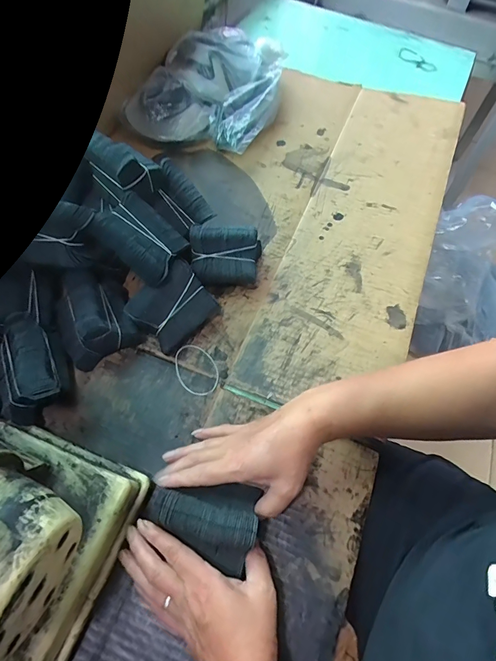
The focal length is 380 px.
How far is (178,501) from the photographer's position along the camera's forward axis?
1.133 ft

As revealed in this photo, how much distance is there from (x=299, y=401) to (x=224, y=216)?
35.5 centimetres

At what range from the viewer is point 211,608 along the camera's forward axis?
30.5 cm

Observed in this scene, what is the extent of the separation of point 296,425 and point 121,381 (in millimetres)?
225

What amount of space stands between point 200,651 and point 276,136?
0.73 meters

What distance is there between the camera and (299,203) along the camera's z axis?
2.032 feet

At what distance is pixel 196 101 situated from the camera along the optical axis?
655mm

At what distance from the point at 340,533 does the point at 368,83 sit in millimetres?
1254

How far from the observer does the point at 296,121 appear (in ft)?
2.33

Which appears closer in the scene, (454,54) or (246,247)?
(246,247)

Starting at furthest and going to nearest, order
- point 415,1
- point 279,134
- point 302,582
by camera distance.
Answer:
point 415,1 → point 279,134 → point 302,582

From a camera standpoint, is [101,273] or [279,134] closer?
[101,273]

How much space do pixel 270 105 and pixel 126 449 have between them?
2.019 feet

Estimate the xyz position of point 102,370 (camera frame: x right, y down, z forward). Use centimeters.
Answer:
(-17.7, 4.8, 46.2)

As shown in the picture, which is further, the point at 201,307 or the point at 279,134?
the point at 279,134

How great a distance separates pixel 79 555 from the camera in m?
0.32

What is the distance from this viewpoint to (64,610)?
0.31m

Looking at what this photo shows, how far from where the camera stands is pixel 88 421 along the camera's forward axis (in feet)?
1.42

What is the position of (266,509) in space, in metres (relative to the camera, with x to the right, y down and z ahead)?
(0.017, 0.168, 0.359)

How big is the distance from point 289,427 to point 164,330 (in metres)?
0.20

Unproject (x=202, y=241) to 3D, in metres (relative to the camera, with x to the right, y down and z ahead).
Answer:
(-0.058, -0.113, 0.487)

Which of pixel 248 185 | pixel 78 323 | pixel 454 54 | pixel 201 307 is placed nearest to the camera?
pixel 78 323

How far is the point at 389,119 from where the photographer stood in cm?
71.8
